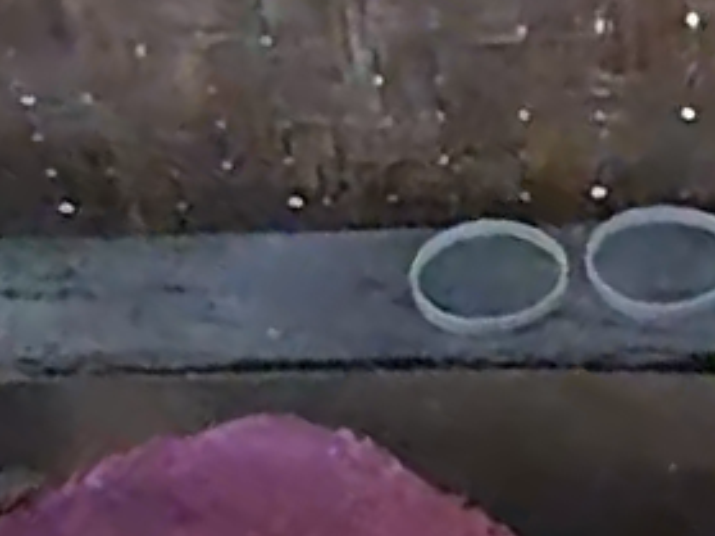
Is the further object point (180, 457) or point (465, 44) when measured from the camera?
point (465, 44)

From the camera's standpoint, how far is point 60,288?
2.942 feet

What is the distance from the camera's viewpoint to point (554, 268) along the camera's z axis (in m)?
0.821

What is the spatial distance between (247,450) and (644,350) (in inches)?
10.20

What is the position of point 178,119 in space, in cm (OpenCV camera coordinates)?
(-10.4, -8.7, 84.5)

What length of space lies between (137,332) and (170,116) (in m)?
0.128

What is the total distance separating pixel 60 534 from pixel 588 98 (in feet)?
1.245

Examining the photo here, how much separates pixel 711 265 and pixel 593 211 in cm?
8.2

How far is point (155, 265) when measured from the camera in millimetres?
897

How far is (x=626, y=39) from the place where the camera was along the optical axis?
76.7cm

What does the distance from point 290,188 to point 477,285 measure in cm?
13.3

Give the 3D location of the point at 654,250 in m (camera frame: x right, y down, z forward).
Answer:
(0.173, -0.010, 0.824)

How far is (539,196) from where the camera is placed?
0.853 meters

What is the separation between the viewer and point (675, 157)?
821 millimetres

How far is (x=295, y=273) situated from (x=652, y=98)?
23.7cm

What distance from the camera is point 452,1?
0.767 metres

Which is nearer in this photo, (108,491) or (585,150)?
(108,491)

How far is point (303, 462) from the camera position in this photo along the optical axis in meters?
0.604

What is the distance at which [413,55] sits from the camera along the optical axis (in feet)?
2.619

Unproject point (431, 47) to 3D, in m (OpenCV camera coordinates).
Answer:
(0.041, -0.122, 0.791)
